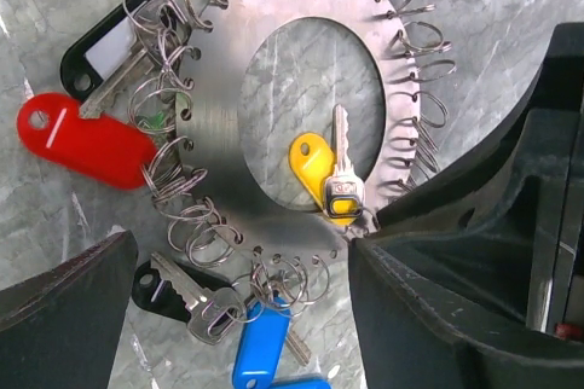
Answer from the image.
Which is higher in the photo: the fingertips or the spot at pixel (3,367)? The fingertips.
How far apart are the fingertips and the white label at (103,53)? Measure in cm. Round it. 8 centimeters.
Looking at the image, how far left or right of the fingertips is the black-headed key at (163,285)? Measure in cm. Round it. Left by 3 centimeters.
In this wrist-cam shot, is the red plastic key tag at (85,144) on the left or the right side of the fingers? Left.
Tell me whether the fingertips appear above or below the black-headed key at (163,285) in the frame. Above.
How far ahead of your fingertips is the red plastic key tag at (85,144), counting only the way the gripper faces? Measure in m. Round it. 0.03 meters.
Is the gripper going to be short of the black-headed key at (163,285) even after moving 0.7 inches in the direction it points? Nope.
